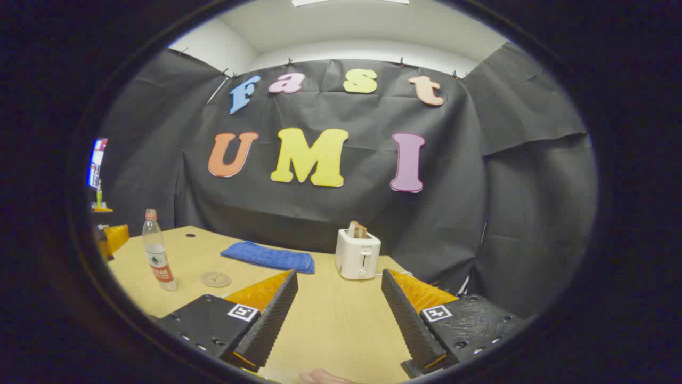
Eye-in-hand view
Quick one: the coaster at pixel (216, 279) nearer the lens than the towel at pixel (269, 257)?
Yes
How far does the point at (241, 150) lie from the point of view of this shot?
Around 0.774 metres
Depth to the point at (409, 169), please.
Around 0.740 metres
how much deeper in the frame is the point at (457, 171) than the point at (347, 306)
Around 0.337 metres
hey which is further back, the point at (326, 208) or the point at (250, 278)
The point at (326, 208)
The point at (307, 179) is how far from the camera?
Around 0.779 metres
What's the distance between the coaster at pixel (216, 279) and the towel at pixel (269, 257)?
Around 0.269 metres
